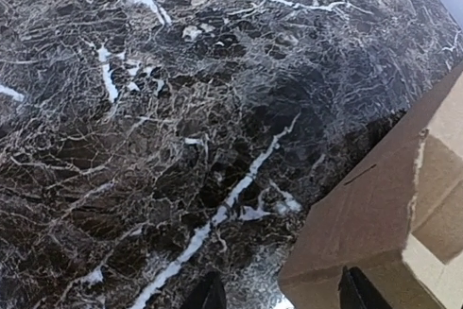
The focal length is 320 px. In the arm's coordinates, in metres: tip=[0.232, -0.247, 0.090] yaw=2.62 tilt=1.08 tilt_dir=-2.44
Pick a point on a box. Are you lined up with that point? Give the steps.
Box: pixel (409, 217)
Where the gripper would land, going straight down: (202, 286)
Error right in the picture ~ 0.030 m
Error up in the picture ~ 0.017 m
Picture right, in the arm's axes = (cos(yaw), sin(yaw)) = (cos(2.62), sin(2.62)) = (-0.867, 0.498)
Picture up, in the arm's axes = (-sin(yaw), cos(yaw)) = (-0.498, -0.867)
Move = error right * picture right + error up * picture up = 0.030 * (-0.867, 0.498) + 0.017 * (-0.498, -0.867) = (-0.034, 0.000) m
Goal = tip + move = (0.232, -0.247) + (-0.034, 0.000) = (0.198, -0.247) m
Distance to move = sqrt((-0.034)**2 + 0.000**2) = 0.034 m
Lined up (within 0.02 m)? 0.034 >= 0.02, so no
